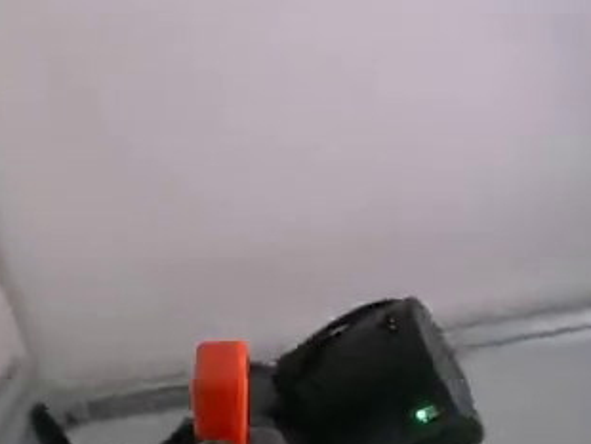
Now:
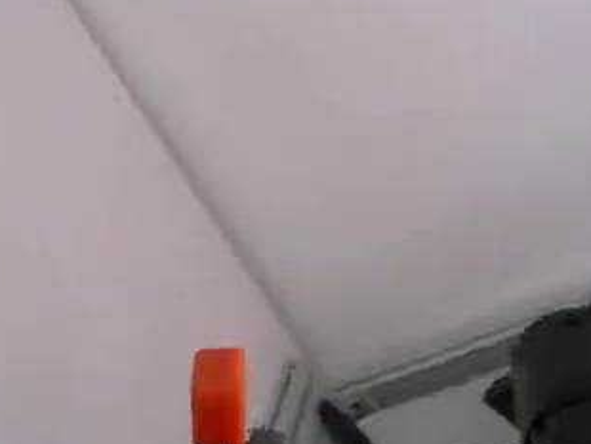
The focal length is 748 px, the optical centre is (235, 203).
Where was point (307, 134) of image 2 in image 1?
[85, 146]
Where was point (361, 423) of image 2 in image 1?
[69, 432]
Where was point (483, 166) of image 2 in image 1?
[236, 216]
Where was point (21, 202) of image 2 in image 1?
out of view
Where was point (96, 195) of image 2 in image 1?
out of view
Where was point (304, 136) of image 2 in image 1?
[81, 147]
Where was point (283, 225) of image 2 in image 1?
[40, 227]
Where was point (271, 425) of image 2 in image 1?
out of view
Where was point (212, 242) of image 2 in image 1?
out of view
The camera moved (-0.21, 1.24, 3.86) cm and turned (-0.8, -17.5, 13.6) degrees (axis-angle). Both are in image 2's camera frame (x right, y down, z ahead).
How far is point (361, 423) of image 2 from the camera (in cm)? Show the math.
In image 1: (69, 432)
Lens distortion: small
Without the rotation = (69, 432) rotated by (0.8, 17.5, -13.6) degrees = (355, 424)
Shift in x = 355 - 361 = -6 px, too small to triangulate
Depth ≈ 100.5 cm
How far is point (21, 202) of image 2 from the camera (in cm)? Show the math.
In image 1: out of view, so can't triangulate
Depth ≈ 71.2 cm
